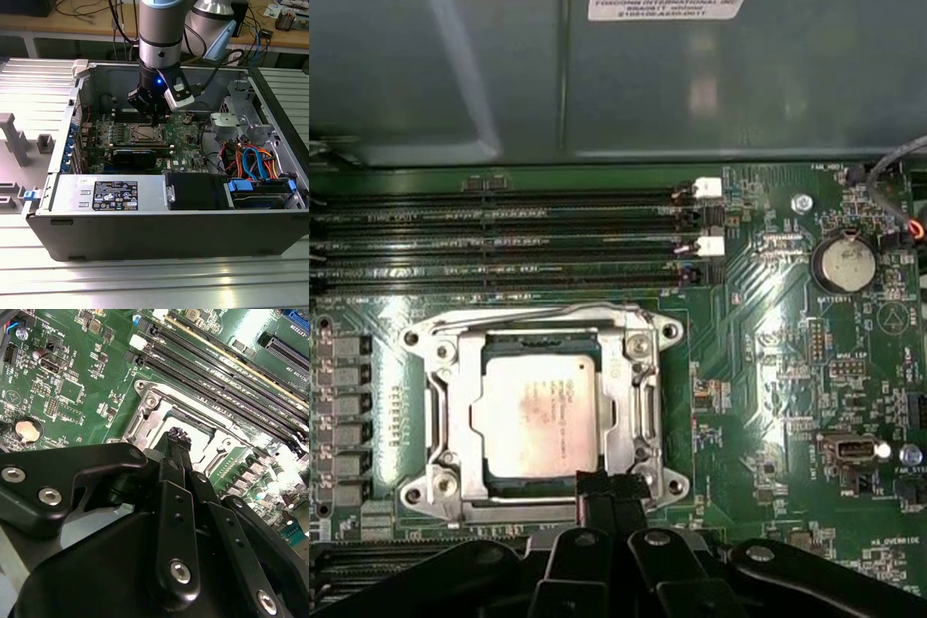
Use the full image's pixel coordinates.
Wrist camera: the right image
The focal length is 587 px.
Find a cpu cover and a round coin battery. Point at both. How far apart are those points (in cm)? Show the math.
Cpu cover: at (457, 426), depth ≈ 20.4 cm
Round coin battery: at (845, 264), depth ≈ 21.3 cm
Offset across the image ≈ 15.1 cm
Depth offset = 21.3 − 20.4 = 0.9 cm
Distance = √(offset across the image² + depth offset²) = √(15.1² + 0.9²) = 15.1 cm
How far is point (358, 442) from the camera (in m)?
0.202
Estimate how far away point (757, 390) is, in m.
0.214
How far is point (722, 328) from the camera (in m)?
0.216
